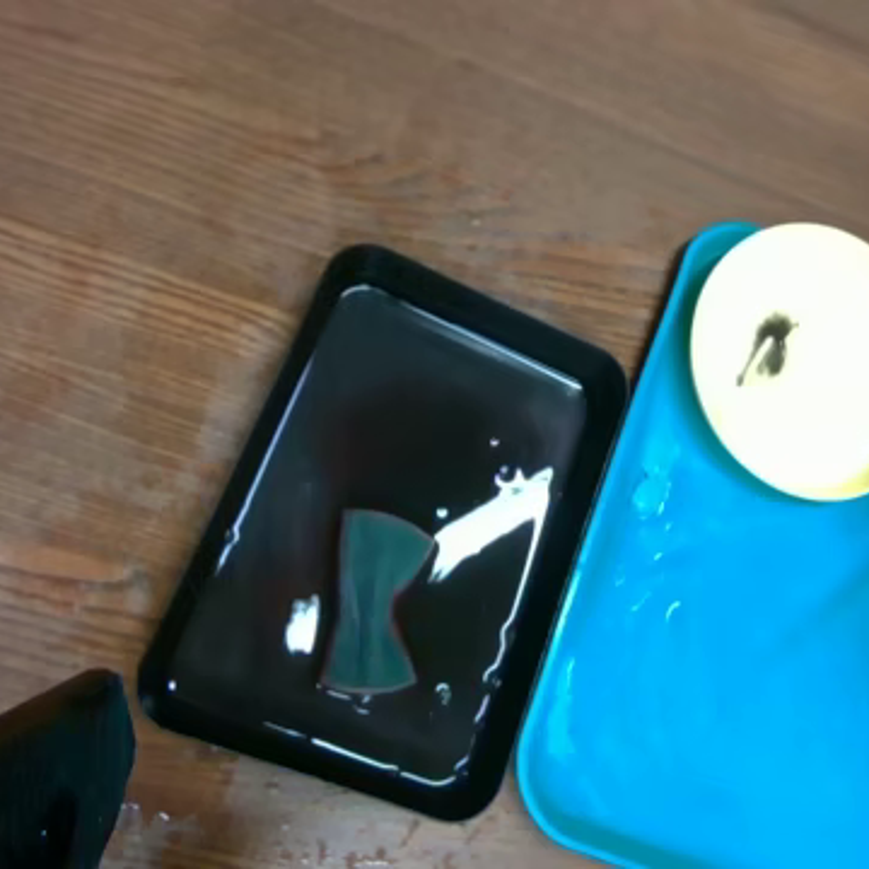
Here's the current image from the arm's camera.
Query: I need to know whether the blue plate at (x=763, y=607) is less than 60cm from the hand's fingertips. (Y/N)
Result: Y
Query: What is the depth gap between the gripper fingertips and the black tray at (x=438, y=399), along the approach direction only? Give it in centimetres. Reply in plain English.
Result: Looks like 35.6cm.
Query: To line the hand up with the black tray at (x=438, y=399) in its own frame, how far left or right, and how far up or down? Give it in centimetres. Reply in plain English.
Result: Move the gripper 4.3cm to the left and 11.3cm down.
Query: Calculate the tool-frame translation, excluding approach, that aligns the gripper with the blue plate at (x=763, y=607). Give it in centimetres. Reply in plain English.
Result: You'd move 16.0cm to the right and 24.4cm down.
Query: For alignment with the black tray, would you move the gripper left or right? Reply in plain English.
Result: I'm going with left.
